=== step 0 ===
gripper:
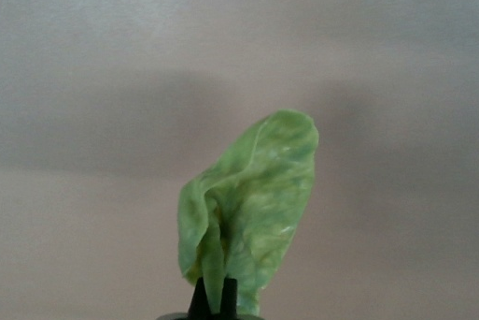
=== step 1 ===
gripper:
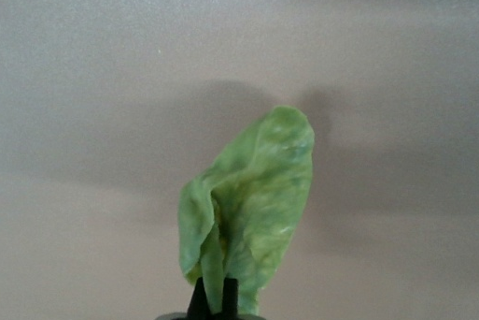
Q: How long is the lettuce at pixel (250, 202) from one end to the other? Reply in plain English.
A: It comes to about 0.081 m.
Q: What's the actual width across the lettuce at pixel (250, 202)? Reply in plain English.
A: About 0.049 m.
